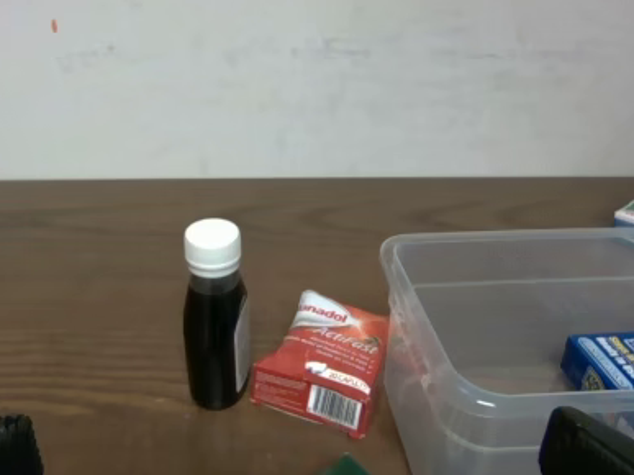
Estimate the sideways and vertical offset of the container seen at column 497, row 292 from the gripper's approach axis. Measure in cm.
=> It's 13.2 centimetres to the right and 9.1 centimetres down in the gripper's frame.
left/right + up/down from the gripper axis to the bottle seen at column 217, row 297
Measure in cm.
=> To line the gripper up with the bottle seen at column 217, row 297 in its own frame, it should move 3.1 centimetres to the left and 7.5 centimetres down.
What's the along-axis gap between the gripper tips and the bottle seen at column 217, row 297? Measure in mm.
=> About 173 millimetres along the axis.
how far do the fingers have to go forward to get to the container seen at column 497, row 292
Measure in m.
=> It's 0.204 metres.
